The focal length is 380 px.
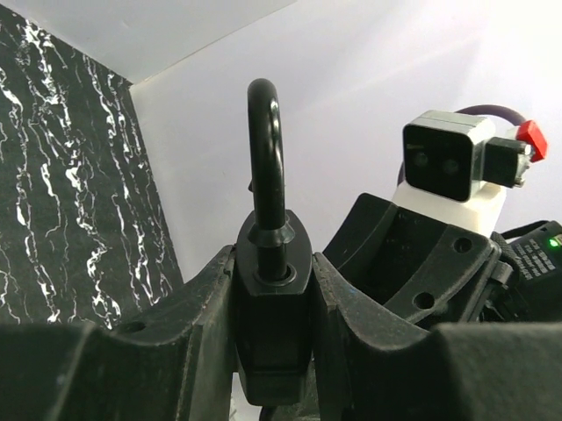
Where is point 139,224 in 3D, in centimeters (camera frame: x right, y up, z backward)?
(-27.3, -2.6, -72.9)

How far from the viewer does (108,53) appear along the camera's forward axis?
0.79 m

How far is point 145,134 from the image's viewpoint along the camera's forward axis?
882 millimetres

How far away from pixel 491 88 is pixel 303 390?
28.76 inches

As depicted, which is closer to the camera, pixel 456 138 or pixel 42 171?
pixel 456 138

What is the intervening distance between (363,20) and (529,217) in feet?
1.61

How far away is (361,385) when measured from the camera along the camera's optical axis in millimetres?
64

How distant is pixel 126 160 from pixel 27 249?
32.3 centimetres

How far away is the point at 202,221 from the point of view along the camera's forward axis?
0.84 metres

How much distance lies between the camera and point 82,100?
2.303 feet

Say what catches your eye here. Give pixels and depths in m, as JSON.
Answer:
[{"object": "shackle", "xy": [266, 149], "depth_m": 0.098}, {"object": "black padlock", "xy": [270, 329], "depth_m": 0.116}]

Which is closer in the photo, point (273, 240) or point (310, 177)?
point (273, 240)

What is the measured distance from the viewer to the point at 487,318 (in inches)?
9.38

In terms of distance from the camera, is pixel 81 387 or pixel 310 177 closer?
pixel 81 387

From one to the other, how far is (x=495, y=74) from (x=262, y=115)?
74.4 centimetres

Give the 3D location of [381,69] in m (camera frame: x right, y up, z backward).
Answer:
(0.200, 0.280, -0.754)

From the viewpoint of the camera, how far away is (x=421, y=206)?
21.4cm

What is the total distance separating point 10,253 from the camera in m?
0.46
